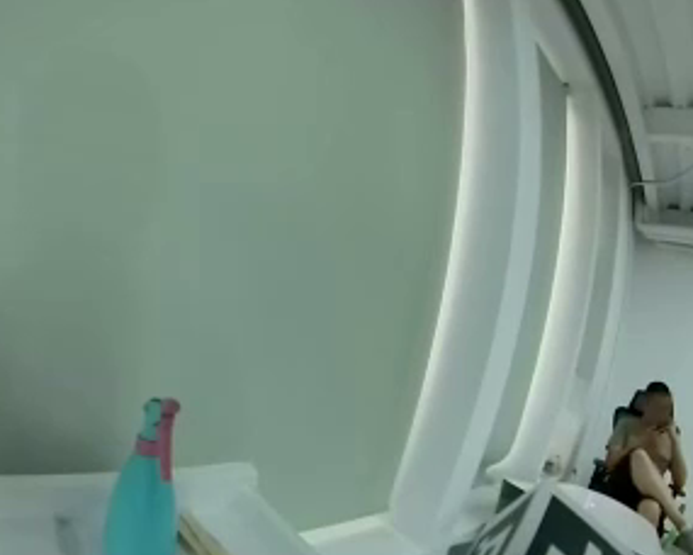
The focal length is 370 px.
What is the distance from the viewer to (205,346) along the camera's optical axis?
62.8 cm

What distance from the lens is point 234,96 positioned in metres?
0.666

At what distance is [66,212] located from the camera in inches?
17.89

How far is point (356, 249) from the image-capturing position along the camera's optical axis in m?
0.903

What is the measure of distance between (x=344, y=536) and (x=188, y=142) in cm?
109.3

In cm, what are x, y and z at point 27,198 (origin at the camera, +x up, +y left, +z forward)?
(15.0, 43.3, 41.2)

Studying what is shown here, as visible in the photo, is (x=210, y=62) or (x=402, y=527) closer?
(x=210, y=62)

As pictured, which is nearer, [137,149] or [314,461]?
[137,149]

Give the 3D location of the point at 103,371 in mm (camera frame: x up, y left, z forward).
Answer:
(-135, 384, 488)

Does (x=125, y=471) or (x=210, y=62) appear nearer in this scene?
(x=125, y=471)

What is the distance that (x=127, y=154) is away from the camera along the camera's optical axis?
0.525m

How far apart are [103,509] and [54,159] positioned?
507mm

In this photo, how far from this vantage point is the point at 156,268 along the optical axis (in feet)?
1.838

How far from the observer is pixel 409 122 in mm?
1040

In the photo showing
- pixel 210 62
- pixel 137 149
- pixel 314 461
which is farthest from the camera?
pixel 314 461

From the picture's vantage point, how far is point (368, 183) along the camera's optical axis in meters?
0.924

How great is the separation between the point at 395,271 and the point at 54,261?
78.9 centimetres

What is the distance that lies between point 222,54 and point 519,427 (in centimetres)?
197.1

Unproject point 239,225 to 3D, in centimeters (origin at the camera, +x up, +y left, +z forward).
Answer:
(10.2, 18.9, 67.6)

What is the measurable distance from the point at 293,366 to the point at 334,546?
1.921 ft

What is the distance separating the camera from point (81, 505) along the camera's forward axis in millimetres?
276

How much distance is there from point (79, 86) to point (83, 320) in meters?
0.372

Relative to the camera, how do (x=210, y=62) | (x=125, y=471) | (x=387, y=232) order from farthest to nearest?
(x=387, y=232) → (x=210, y=62) → (x=125, y=471)
